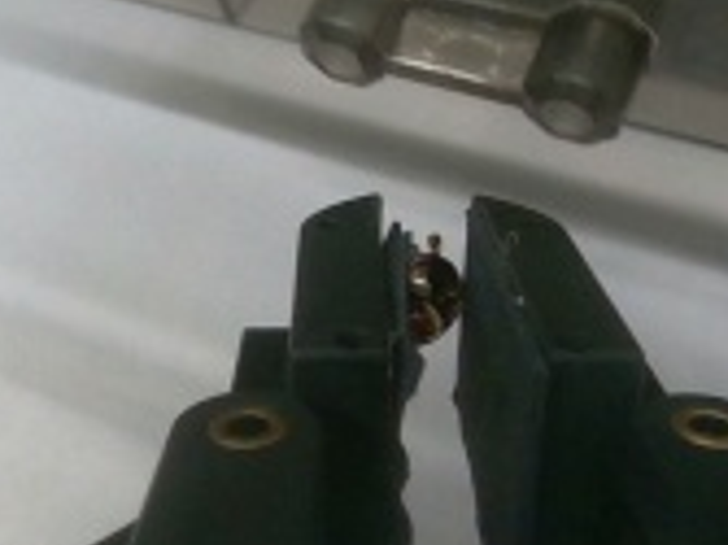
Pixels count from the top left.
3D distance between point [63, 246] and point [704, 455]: 15.3 centimetres
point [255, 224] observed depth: 19.2 centimetres
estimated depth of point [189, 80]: 21.3 centimetres
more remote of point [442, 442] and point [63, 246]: point [63, 246]
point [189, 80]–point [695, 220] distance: 11.2 centimetres
